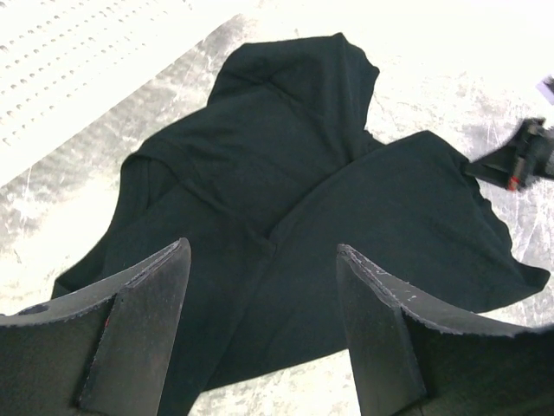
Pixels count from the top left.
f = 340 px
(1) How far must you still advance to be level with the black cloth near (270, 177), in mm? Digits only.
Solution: 209
